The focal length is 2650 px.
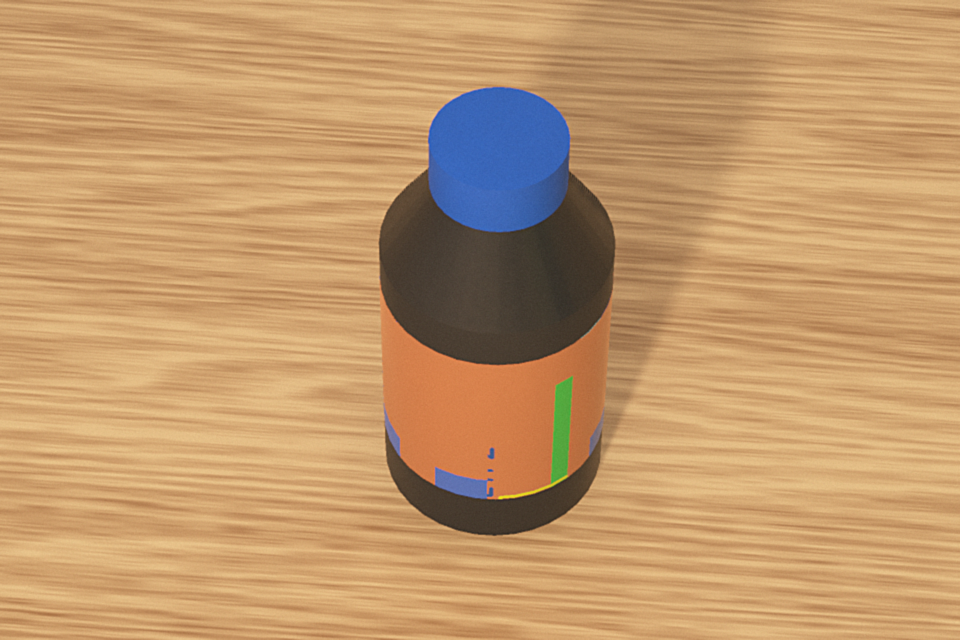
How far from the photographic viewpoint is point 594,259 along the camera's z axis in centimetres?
57.6

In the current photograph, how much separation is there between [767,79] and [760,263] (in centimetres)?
6.7

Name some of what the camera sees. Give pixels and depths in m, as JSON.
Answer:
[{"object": "bottle", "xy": [495, 320], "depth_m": 0.568}]

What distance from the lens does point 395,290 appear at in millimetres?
577

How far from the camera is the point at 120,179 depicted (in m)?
0.699

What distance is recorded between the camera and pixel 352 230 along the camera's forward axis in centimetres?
68.8

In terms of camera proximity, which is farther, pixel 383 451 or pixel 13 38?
pixel 13 38

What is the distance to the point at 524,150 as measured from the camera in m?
0.557

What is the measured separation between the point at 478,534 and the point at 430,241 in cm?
9.0

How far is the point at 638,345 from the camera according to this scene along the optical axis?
2.180ft

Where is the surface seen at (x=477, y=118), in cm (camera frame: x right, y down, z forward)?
(-0.1, -4.3, 56.3)

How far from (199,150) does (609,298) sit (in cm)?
16.1

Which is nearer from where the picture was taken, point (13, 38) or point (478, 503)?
point (478, 503)

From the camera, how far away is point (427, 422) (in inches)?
23.67

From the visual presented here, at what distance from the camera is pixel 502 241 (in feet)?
1.844

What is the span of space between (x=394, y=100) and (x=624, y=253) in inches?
3.20

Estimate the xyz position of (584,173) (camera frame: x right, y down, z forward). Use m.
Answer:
(0.028, -0.039, 0.701)
